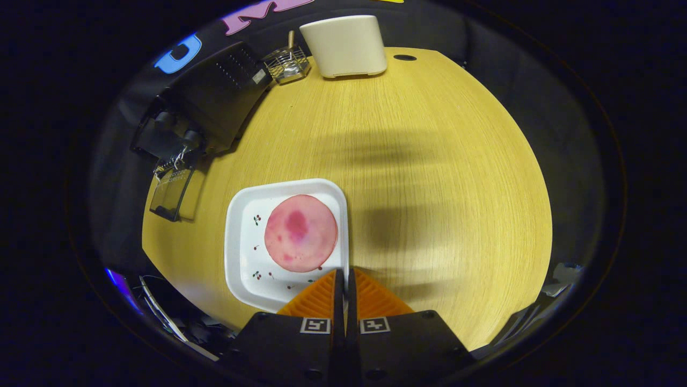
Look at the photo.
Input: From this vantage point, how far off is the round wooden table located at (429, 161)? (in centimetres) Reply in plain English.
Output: Looking through the camera, the round wooden table located at (429, 161) is about 17.7 cm away.
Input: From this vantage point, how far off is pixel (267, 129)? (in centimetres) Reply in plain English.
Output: Looking through the camera, pixel (267, 129) is about 25.3 cm away.
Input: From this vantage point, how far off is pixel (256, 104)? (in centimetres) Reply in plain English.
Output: Looking through the camera, pixel (256, 104) is about 30.1 cm away.
